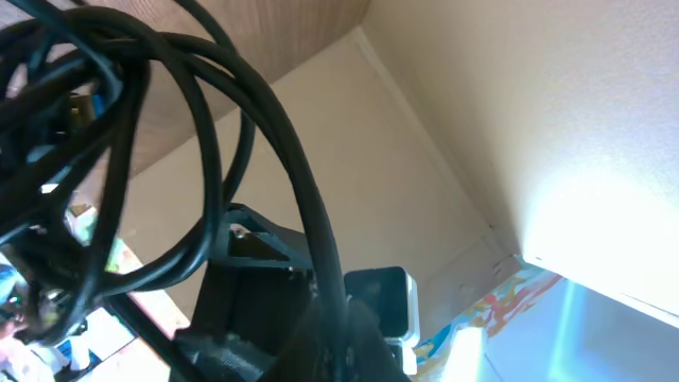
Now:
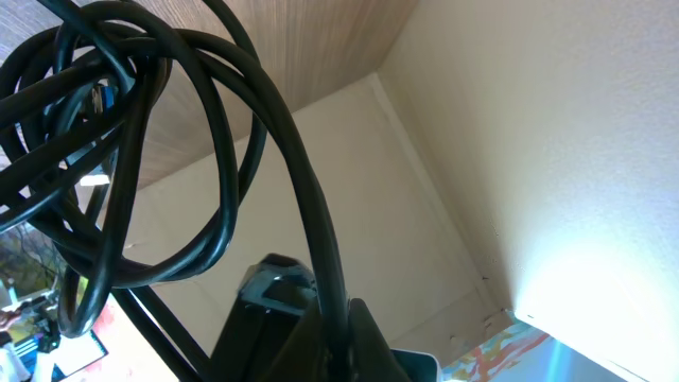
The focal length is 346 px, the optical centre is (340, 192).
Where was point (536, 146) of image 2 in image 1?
[530, 82]
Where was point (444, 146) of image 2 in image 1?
[436, 96]
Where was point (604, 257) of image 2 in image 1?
[607, 189]
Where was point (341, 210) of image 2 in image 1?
[339, 174]
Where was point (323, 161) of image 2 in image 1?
[315, 127]
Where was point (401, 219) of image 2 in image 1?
[401, 176]
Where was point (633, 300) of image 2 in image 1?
[639, 230]
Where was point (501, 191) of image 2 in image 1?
[498, 135]
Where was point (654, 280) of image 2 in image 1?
[659, 207]
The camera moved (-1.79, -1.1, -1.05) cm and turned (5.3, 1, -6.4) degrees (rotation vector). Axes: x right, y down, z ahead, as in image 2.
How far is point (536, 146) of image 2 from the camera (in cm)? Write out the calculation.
In image 1: (530, 82)
Lens distortion: small
With the camera's turn undone = (530, 82) rotated by (-5.3, -1, 6.4) degrees = (527, 138)
Shift in x = 527 - 536 = -9 px, too small to triangulate
Depth ~ 50.2 cm
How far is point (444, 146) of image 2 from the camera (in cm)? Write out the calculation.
In image 1: (436, 96)
Lens distortion: small
With the camera's turn undone = (436, 96) rotated by (-5.3, -1, 6.4) degrees = (436, 141)
Shift in x = 436 - 444 = -8 px, too small to triangulate
Depth ~ 75.5 cm
